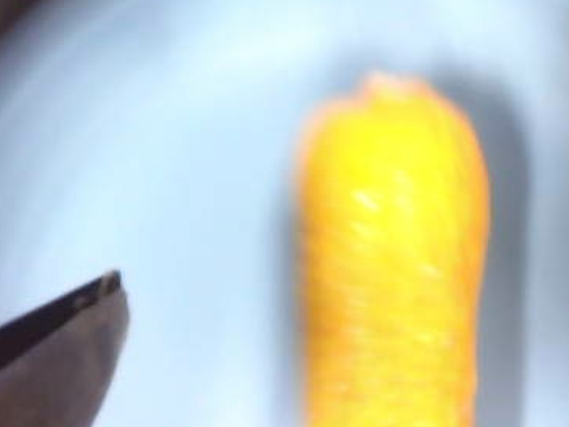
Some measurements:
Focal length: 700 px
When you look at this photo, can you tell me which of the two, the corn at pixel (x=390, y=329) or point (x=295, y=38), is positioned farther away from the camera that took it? Point (x=295, y=38).
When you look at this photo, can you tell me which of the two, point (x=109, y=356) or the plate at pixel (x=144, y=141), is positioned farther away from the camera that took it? The plate at pixel (x=144, y=141).
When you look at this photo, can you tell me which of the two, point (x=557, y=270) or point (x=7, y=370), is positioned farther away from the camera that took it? Point (x=557, y=270).
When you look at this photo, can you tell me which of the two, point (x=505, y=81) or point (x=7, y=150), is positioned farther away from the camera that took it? Point (x=7, y=150).
